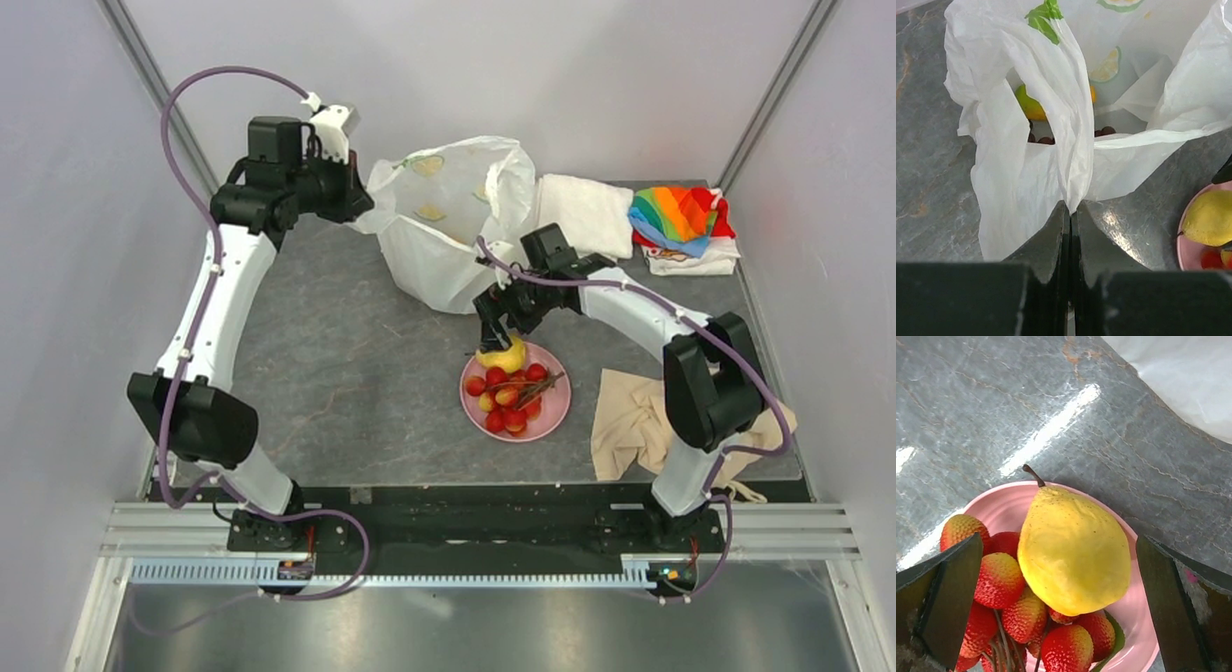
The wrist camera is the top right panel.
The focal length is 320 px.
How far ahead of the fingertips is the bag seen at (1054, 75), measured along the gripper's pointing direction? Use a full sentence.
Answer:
Projected onto the approach axis, the distance from the fingertips to the bag seen at (1054, 75) comes to 5.1 cm.
